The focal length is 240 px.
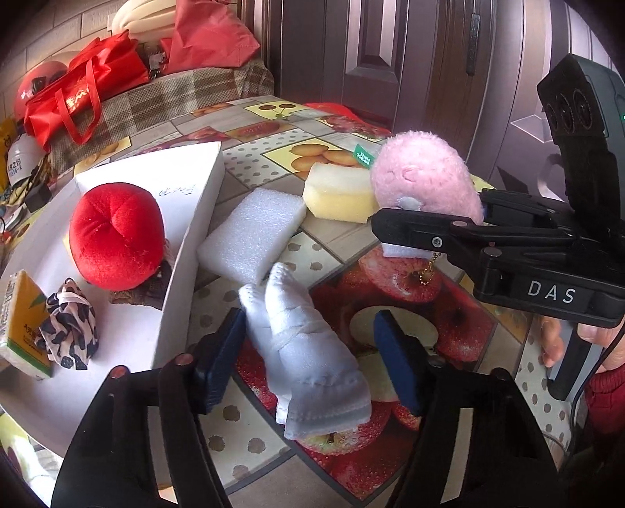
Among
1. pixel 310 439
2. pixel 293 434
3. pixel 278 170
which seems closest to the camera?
pixel 293 434

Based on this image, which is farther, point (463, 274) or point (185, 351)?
point (463, 274)

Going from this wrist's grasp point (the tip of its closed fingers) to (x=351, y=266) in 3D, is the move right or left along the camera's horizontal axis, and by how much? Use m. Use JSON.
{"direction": "right", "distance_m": 0.032}

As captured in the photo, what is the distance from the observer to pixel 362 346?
0.131 m

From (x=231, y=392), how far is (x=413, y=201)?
136 mm

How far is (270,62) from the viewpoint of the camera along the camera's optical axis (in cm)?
61.9

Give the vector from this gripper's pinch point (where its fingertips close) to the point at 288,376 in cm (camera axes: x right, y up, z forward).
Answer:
(-0.8, -1.3, -4.3)

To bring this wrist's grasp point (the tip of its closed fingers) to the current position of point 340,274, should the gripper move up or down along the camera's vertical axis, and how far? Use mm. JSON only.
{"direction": "up", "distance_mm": 22}

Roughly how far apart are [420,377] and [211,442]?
107mm

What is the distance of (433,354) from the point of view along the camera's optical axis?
0.415ft

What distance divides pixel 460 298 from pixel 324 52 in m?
0.898

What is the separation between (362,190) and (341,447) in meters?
0.166

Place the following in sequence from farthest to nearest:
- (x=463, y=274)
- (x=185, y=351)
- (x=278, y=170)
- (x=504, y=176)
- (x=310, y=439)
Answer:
(x=504, y=176), (x=278, y=170), (x=463, y=274), (x=185, y=351), (x=310, y=439)

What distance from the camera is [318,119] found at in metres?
0.404

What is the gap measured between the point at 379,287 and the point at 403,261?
0.113 ft

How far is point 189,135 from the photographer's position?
0.374 m

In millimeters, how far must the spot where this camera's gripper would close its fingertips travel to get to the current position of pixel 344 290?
39

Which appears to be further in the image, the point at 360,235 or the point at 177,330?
the point at 360,235

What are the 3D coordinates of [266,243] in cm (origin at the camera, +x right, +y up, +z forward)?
(-2.9, 0.9, 16.8)

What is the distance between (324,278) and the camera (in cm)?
16.6

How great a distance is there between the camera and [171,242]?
0.181m

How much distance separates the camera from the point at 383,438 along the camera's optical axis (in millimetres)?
95

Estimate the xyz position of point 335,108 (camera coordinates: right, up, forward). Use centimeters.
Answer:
(9.1, 50.0, 70.7)

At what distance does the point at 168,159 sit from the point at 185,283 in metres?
0.185

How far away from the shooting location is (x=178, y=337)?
0.113m

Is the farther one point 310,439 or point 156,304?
point 156,304

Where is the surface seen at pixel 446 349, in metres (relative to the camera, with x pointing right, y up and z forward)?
(0.089, -0.060, 0.129)
